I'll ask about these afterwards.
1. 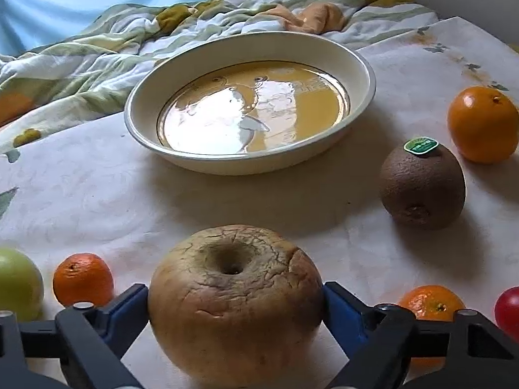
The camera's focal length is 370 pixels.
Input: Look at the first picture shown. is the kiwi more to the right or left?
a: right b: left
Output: a
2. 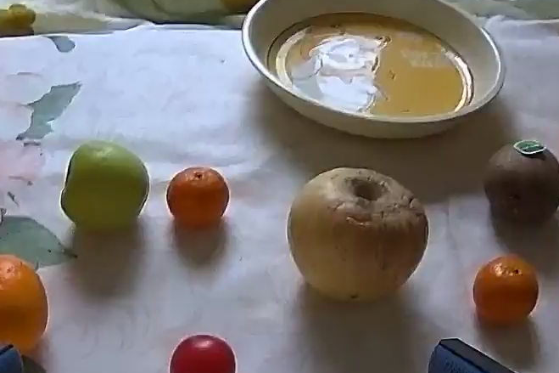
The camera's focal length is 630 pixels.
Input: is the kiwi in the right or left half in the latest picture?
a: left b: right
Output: b
